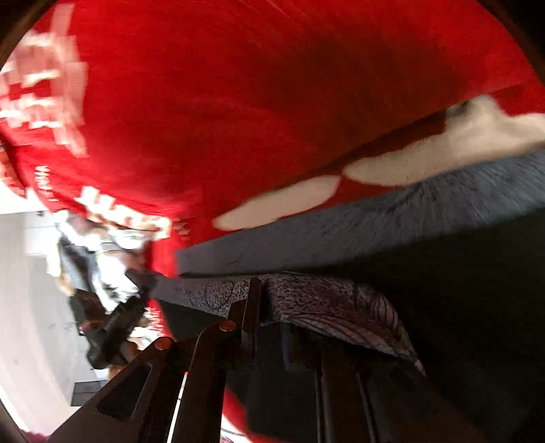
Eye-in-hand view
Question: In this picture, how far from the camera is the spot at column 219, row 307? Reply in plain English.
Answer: The distance from the camera to the spot at column 219, row 307 is 6.2 inches.

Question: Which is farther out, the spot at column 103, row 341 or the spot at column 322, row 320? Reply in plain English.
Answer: Checking the spot at column 103, row 341 against the spot at column 322, row 320, the farther from the camera turns out to be the spot at column 103, row 341.

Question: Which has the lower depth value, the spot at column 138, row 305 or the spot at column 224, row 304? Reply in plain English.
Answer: Of the spot at column 138, row 305 and the spot at column 224, row 304, the one in front from the camera's view is the spot at column 224, row 304.

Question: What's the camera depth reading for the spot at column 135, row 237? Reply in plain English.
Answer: The spot at column 135, row 237 has a depth from the camera of 22.9 inches.

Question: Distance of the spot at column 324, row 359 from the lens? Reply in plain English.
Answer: The distance from the camera to the spot at column 324, row 359 is 2.4 inches.

